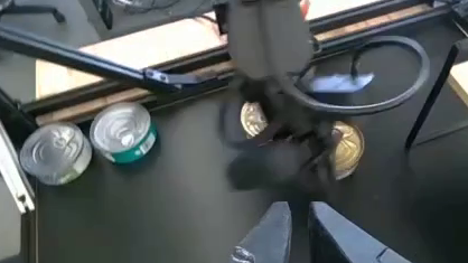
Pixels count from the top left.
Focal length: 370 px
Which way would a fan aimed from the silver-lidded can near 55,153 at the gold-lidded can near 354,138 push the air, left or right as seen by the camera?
right
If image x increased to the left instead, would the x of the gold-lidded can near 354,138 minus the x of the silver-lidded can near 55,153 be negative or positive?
negative
